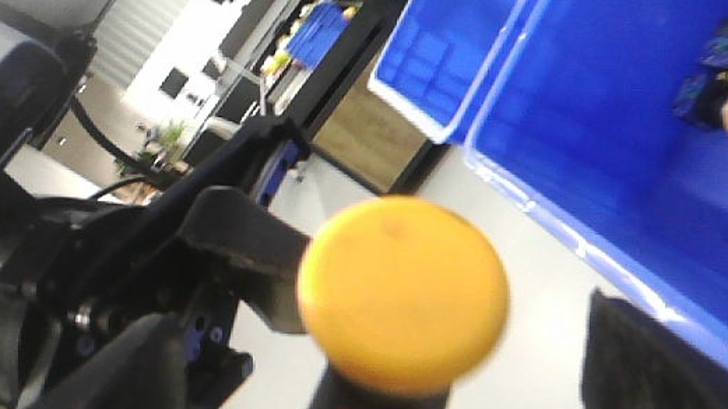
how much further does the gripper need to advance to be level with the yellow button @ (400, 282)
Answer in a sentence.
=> The remaining forward travel before the fingers are even with the yellow button @ (400, 282) is 0.4 inches.
